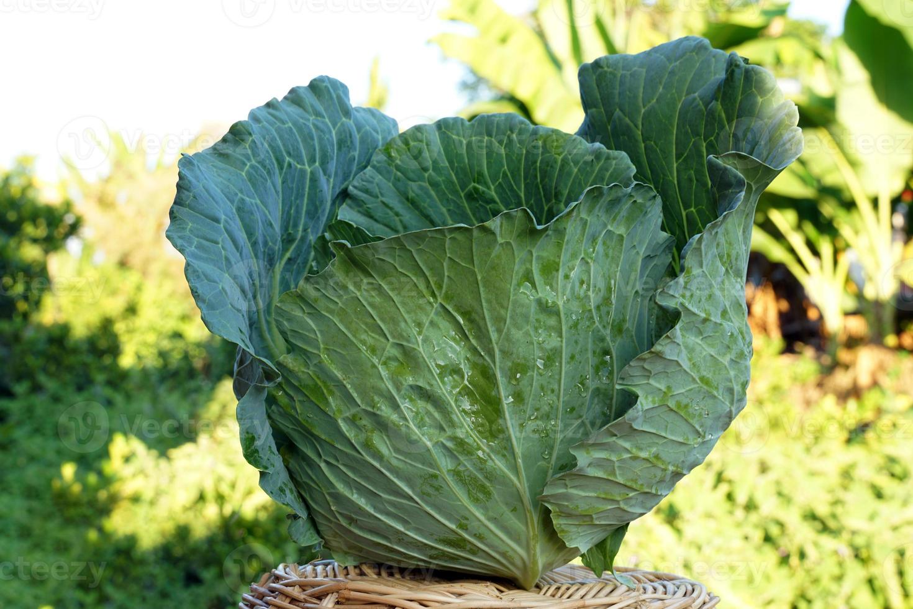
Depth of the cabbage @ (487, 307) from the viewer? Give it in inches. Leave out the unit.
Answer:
19.6
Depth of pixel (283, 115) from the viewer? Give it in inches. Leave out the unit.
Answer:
23.0
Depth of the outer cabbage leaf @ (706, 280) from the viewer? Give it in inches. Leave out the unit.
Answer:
19.6
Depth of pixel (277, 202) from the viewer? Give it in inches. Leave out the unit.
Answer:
22.8
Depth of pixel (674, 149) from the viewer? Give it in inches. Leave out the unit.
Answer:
23.1
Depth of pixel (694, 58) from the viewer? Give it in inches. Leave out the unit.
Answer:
22.7
